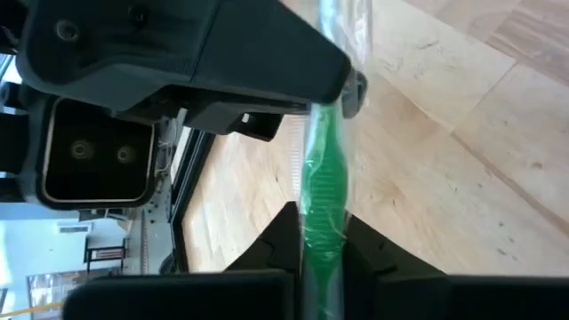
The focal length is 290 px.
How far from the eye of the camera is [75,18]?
74 millimetres

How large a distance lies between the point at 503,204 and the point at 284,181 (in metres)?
0.197

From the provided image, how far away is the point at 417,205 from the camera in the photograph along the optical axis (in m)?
0.179

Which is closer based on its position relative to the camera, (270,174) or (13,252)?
(270,174)

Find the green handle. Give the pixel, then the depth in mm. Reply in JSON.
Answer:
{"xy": [322, 200], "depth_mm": 75}

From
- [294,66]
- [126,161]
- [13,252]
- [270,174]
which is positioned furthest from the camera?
[13,252]

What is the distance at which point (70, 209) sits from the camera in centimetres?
11.8

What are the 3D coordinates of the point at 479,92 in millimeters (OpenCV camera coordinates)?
(104, -38, 155)

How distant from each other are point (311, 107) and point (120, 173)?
0.337ft

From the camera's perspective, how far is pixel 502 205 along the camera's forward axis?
141 mm

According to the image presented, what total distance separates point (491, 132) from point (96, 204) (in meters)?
0.194

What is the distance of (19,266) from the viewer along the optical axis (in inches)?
194.54

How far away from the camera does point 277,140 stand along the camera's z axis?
12.68 inches

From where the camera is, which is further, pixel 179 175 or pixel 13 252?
pixel 13 252

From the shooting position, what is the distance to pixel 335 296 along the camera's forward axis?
7.4cm

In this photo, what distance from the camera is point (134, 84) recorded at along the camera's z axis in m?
0.084

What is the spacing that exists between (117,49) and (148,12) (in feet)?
0.043

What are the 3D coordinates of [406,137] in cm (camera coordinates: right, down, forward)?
(7.9, -1.7, 18.9)
